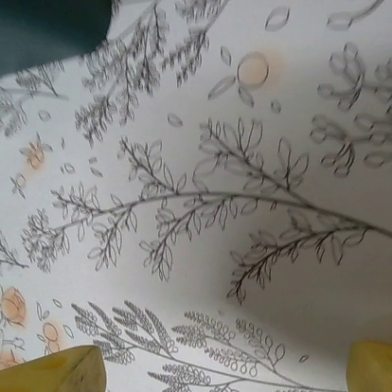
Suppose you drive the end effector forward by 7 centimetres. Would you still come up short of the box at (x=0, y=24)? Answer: No.
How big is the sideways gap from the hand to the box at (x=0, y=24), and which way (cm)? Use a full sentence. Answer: In the left-right direction, the box at (x=0, y=24) is displaced from the claw by 6.1 centimetres left.
